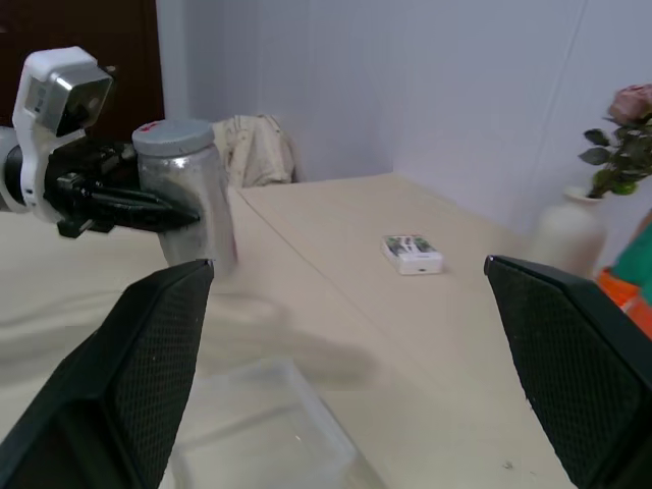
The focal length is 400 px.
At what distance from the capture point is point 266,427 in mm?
304

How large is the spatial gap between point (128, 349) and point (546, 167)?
732mm

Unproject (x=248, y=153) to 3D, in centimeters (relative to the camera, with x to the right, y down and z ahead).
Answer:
(-24.8, -29.2, 135.7)

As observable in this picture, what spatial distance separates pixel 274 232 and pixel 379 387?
32.4 centimetres

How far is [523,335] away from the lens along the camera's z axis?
85 mm

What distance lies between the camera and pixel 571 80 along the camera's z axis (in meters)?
0.611

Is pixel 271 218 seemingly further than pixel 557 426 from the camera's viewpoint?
Yes

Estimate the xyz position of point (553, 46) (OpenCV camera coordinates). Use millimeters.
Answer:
(361, -301, 622)

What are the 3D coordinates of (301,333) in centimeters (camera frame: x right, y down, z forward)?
(-2.1, 9.6, 41.2)

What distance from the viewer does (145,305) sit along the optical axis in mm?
71

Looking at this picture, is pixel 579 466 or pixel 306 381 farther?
pixel 306 381

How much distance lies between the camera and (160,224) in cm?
24.8

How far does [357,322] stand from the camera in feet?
1.433

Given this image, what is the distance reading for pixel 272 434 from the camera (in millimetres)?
299

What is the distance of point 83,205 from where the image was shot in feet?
0.814

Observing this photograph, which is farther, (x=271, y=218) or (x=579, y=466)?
(x=271, y=218)

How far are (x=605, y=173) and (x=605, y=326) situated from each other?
1.580ft

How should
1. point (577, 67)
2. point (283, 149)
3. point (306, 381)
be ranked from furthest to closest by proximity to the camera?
1. point (283, 149)
2. point (577, 67)
3. point (306, 381)

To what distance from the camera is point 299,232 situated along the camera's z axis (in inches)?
24.60

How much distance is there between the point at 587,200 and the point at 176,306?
1.732 ft

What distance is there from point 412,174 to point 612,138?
39.1 centimetres

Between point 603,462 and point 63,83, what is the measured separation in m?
0.270

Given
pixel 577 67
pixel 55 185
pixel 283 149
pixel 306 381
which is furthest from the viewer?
pixel 283 149
